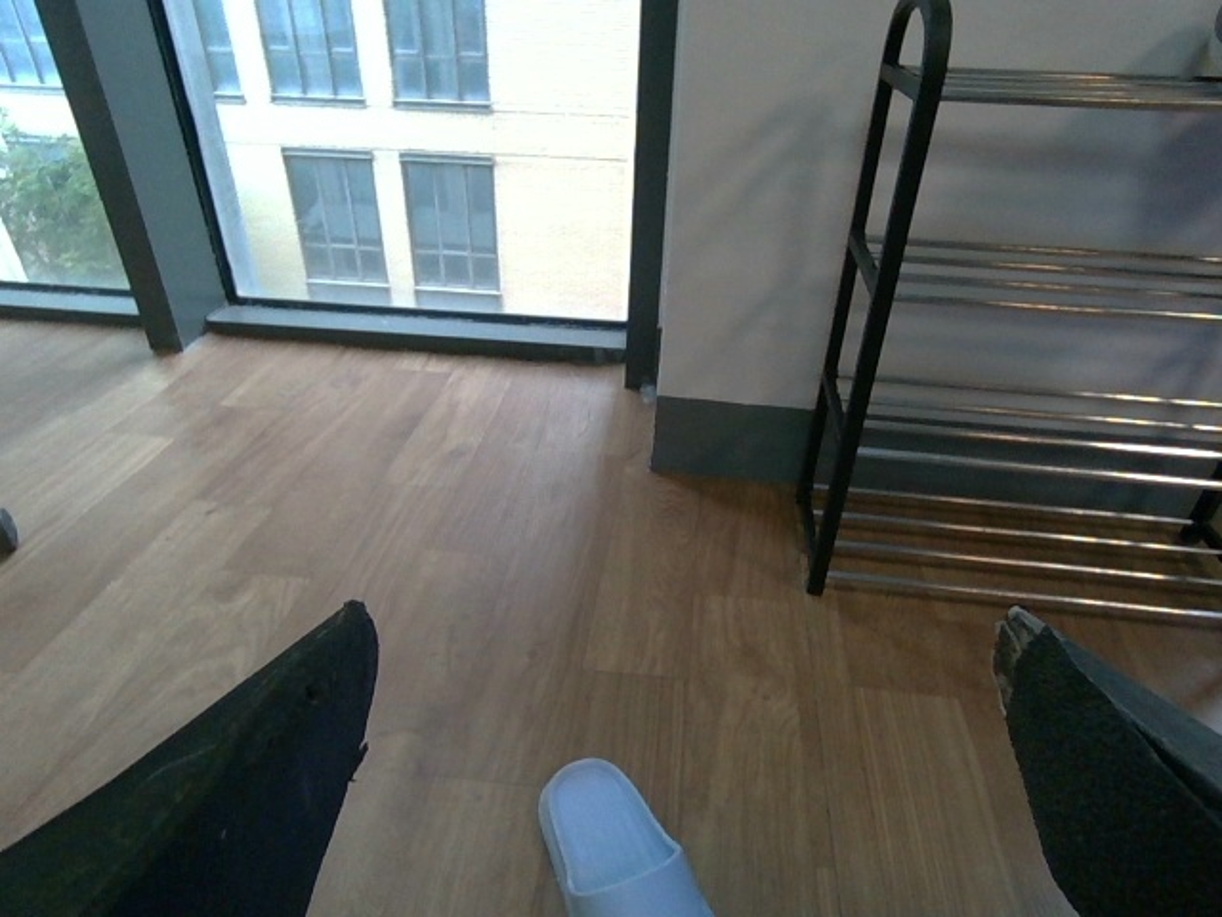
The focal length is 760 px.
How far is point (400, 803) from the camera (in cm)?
63.8
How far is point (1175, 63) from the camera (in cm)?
68.2
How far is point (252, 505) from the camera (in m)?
1.002
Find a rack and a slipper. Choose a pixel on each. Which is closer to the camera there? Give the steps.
Rack: pixel (1173, 438), depth ≈ 90.5 cm
Slipper: pixel (617, 864), depth ≈ 57.0 cm
Compare the depths: 57.0 < 90.5
Closer to the camera: slipper
